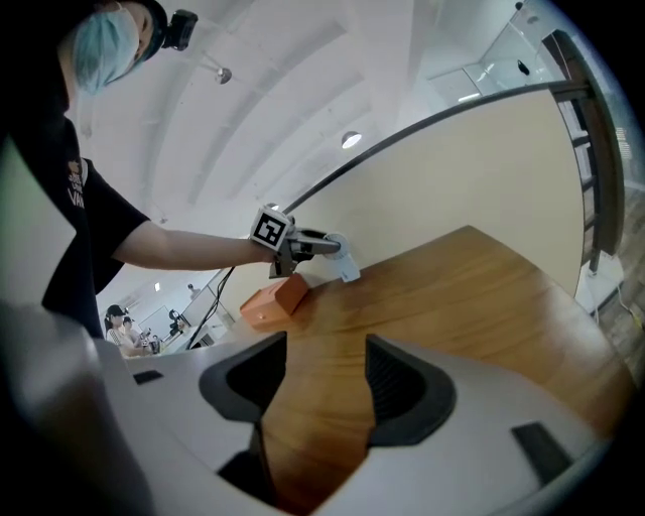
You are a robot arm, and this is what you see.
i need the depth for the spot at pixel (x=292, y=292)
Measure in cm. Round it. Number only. 47
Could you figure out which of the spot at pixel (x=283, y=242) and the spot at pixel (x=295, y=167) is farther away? spot at pixel (x=295, y=167)
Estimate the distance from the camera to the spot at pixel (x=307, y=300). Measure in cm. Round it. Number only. 46
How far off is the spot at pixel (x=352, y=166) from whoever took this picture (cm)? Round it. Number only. 34
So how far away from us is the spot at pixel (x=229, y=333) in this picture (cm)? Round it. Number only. 59
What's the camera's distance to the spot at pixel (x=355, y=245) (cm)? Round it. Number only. 42
